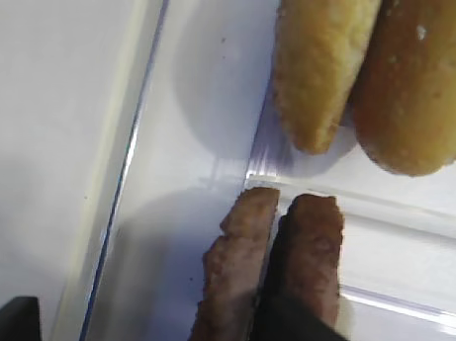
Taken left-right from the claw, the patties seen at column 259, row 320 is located 29 mm to the right.
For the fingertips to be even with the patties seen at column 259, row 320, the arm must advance 10 mm.
